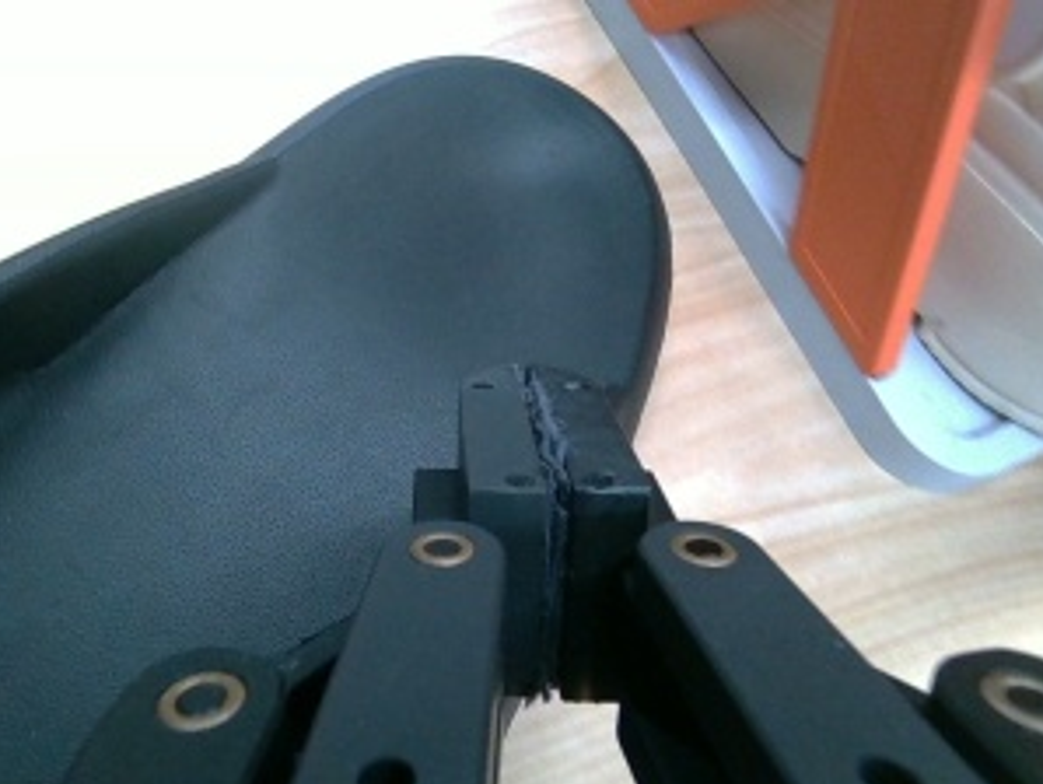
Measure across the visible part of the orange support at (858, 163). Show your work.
Actual size ≈ 3.1 cm
Edges: (809, 149), (950, 190)
Size in the image = √((950 - 809)² + (190 - 149)²) = 147 px
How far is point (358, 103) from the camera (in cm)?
18.3
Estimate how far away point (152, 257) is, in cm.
15.5
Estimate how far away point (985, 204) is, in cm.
16.2
